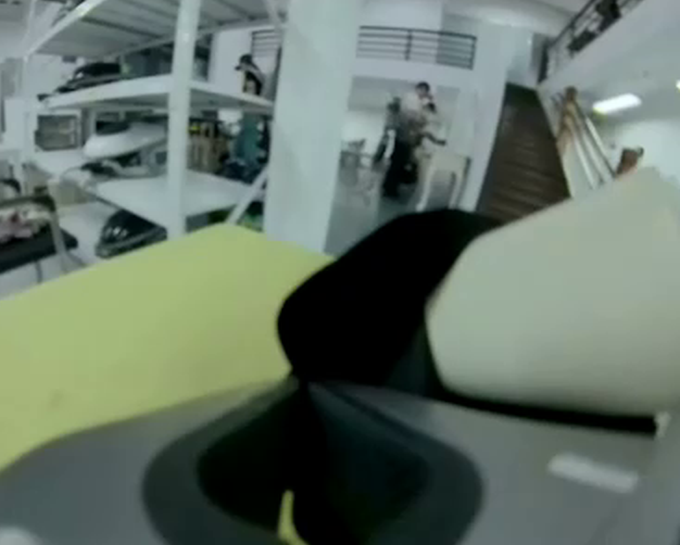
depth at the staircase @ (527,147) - 137.8 inches.
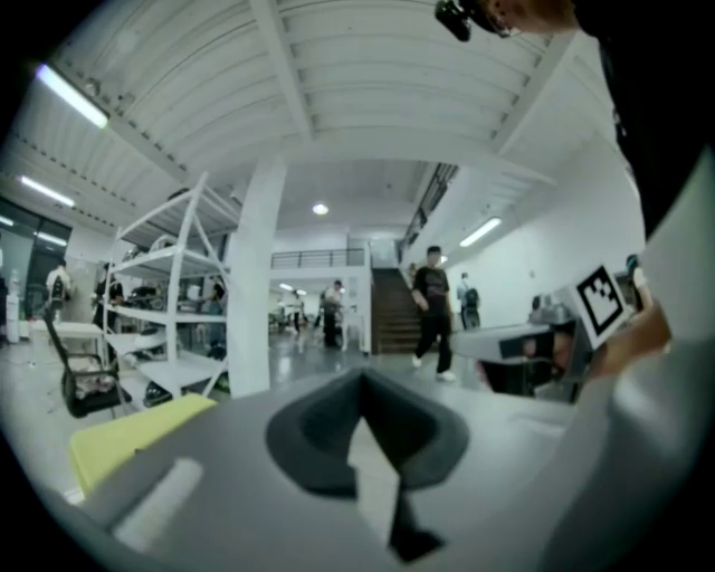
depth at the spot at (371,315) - 116.1 inches.
